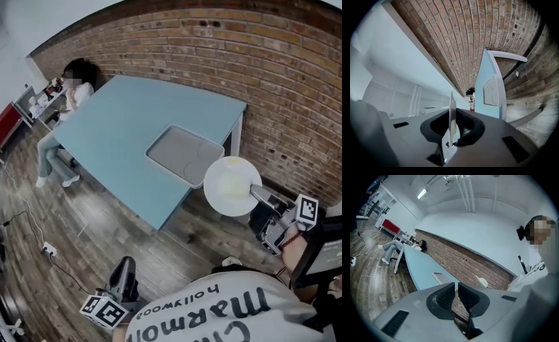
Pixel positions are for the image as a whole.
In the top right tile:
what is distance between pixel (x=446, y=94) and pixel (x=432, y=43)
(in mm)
2954 mm.
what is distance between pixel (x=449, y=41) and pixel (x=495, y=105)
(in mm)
710 mm.
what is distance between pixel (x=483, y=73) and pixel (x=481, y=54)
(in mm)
252 mm.
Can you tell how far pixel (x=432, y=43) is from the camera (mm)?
452 mm.
